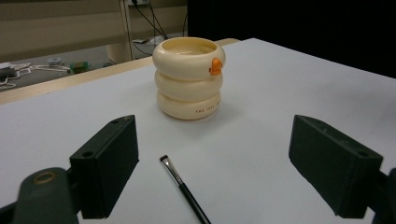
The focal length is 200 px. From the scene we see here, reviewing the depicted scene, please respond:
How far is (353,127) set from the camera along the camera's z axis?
31.4cm

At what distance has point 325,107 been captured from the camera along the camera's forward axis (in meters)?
0.357

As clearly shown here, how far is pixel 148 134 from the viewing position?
0.905 ft

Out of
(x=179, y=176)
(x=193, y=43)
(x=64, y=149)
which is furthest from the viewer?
(x=193, y=43)

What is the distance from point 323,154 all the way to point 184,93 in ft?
0.726

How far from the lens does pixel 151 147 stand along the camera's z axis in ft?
0.839

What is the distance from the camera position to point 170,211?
19.1 centimetres

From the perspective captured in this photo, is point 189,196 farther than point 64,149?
No

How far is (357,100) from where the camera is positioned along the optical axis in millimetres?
382

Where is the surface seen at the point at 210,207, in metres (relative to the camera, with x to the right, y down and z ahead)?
(0.012, 0.093, 0.197)

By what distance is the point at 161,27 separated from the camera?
176.0cm

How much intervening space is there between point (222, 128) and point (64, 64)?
7.564ft

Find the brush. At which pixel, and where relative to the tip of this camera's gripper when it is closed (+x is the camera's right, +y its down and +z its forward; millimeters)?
(184, 190), offset (-24, 73, 95)

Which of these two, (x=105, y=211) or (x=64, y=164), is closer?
(x=105, y=211)

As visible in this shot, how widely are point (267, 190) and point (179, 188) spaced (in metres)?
0.093

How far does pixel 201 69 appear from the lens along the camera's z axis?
25.3cm

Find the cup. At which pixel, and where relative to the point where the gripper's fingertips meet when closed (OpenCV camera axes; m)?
(189, 78), offset (-0.020, -0.051, 0.148)

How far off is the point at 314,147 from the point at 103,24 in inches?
68.29

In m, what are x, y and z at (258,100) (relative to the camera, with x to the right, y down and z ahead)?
(0.108, -0.021, 0.364)
